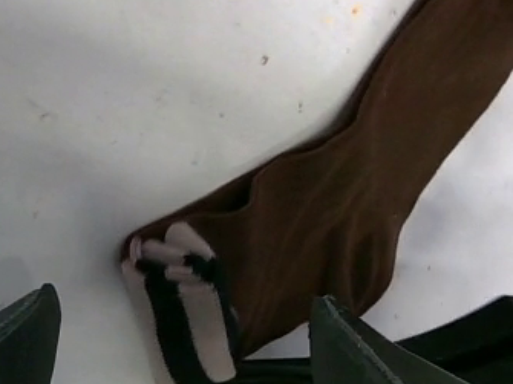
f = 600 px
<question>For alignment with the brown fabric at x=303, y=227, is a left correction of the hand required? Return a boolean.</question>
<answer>False</answer>
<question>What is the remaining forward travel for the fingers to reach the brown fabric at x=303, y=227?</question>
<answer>69 mm.</answer>
